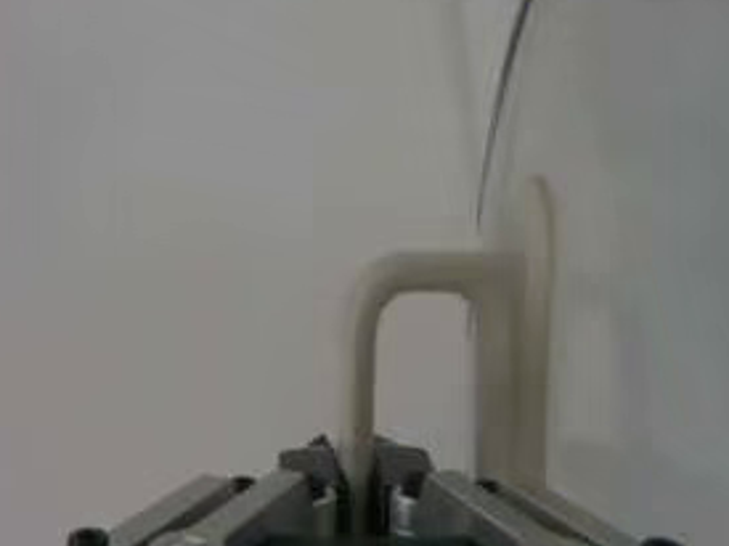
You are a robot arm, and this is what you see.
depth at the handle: 0.580m.
